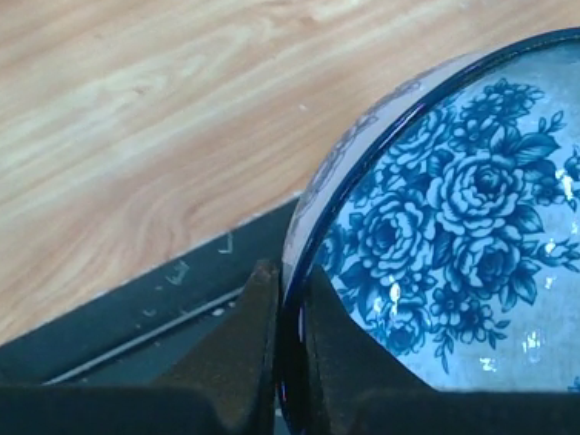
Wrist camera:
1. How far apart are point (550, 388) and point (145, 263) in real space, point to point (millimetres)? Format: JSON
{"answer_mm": 213}
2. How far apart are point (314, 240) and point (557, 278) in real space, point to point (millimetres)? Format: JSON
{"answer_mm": 93}
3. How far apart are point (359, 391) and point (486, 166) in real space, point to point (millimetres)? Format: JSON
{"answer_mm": 106}
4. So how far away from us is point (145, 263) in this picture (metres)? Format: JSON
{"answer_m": 0.335}
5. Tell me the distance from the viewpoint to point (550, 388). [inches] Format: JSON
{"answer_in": 7.0}
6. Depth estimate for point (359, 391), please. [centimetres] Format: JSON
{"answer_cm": 8.1}
